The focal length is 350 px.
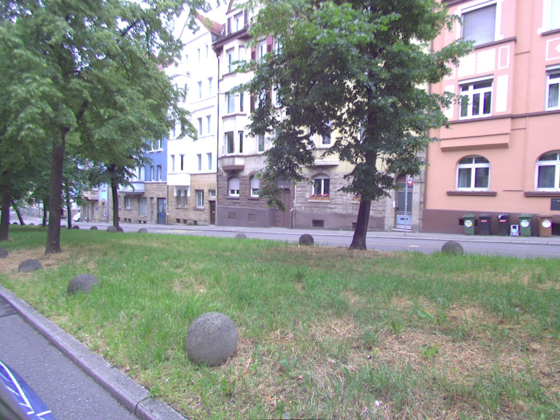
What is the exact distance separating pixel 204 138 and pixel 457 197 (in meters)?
21.3

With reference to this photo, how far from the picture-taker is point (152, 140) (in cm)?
3755

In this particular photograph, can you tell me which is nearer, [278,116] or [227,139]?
[278,116]

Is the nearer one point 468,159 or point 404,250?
point 404,250

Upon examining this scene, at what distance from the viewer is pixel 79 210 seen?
171 feet

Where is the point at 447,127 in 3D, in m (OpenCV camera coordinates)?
(7.93, -3.79, 16.25)

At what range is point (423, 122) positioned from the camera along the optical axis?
6689 mm

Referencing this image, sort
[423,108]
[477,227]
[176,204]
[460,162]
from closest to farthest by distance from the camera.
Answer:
[423,108] → [477,227] → [460,162] → [176,204]

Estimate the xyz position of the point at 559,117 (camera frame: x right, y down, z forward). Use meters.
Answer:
(11.18, -3.61, 13.54)

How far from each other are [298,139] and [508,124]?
11.0 metres

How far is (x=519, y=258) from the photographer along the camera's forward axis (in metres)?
5.32

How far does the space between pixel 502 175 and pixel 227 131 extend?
62.6ft

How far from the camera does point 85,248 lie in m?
7.52

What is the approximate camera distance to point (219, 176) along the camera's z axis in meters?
29.0

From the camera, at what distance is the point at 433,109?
307 inches

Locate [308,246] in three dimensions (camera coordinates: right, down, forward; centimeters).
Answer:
(61, 75, 736)

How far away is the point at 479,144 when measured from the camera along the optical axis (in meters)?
15.6

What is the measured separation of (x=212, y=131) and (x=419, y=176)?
714 inches

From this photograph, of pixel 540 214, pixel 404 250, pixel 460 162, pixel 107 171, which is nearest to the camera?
pixel 404 250

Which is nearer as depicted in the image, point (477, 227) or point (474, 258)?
point (474, 258)

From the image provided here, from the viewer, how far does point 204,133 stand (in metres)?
30.4

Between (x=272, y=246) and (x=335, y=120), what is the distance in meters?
2.89

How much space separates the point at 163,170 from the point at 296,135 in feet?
90.9
